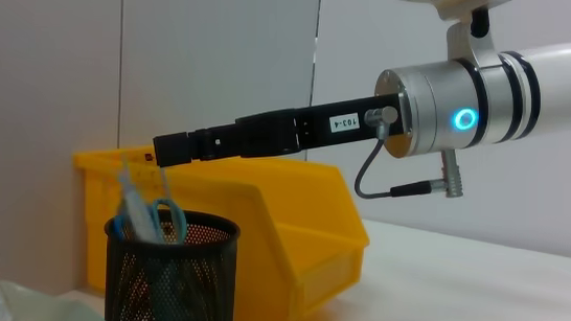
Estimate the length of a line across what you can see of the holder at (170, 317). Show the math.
True size ≈ 7.7 cm
Edges: (105, 313), (233, 313)
Size in the image = 233 − 105 = 128 px
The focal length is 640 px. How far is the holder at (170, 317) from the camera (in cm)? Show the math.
Distance from the camera = focal length × true size / size in the image = 640 × 7.7 / 128 = 38.5 cm
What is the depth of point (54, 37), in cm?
50.3
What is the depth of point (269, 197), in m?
0.587
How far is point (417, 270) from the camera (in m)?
0.683
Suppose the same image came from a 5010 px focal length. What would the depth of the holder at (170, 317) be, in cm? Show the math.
Distance from the camera = focal length × true size / size in the image = 5010 × 7.7 / 128 = 301.4 cm
